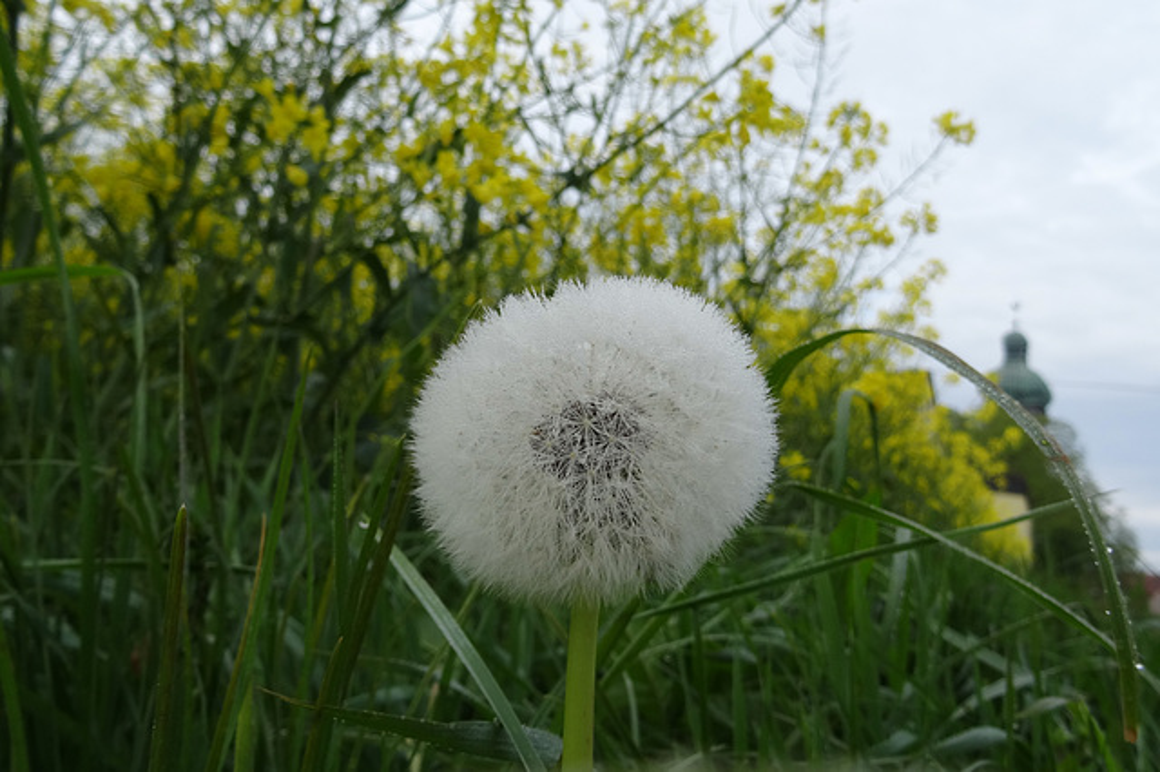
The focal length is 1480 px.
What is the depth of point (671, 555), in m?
0.206
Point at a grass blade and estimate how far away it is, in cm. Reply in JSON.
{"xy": [841, 560], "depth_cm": 26.0}
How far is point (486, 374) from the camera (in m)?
0.210
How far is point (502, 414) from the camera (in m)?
0.207
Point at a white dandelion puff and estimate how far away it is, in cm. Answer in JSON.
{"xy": [593, 443], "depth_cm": 20.8}
